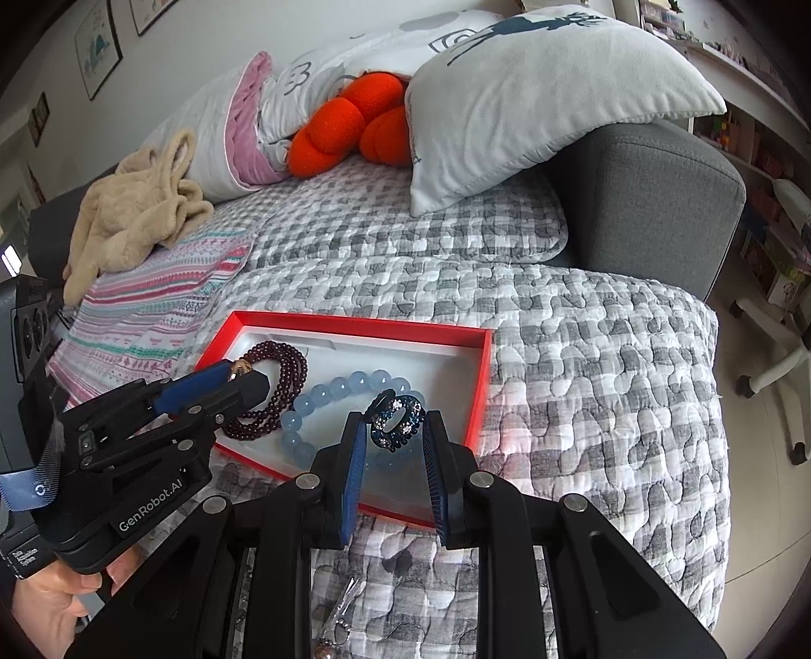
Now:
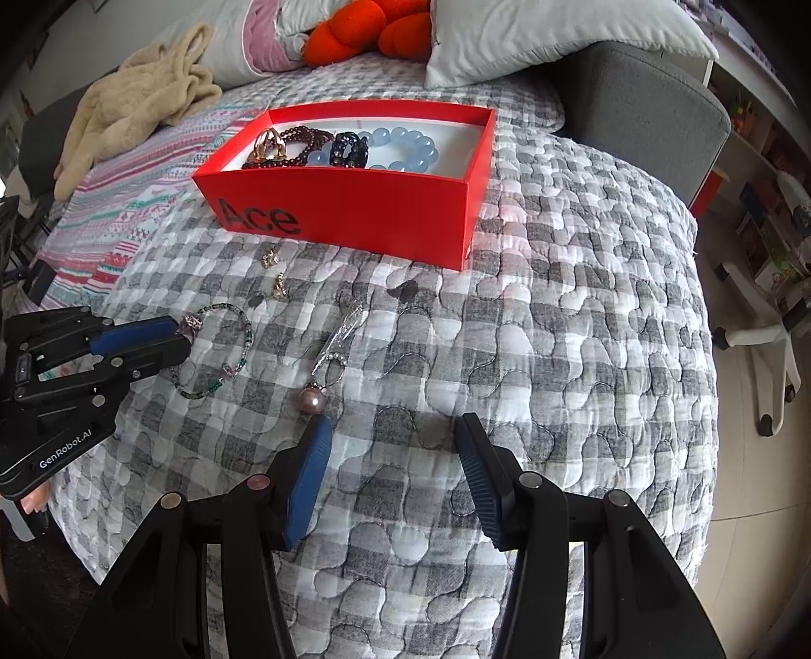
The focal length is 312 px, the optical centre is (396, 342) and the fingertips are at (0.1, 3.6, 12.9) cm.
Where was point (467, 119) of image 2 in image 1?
[459, 341]
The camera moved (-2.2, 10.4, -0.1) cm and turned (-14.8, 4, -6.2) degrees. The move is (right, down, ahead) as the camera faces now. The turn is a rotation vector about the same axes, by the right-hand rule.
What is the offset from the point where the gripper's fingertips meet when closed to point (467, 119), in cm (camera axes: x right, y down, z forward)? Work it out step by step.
Match in image 1: (459, 341)
Lens distortion: too large to triangulate
Estimated depth ≈ 15.7 cm
Right of the camera ≈ 4.5 cm
Down from the camera ≈ -14.1 cm
From the fingertips = (right, down, depth) − fingertips = (4.5, -14.1, 15.7) − (0.1, 3.6, 12.9) = (4.4, -17.7, 2.8) cm
Between the fingers? no
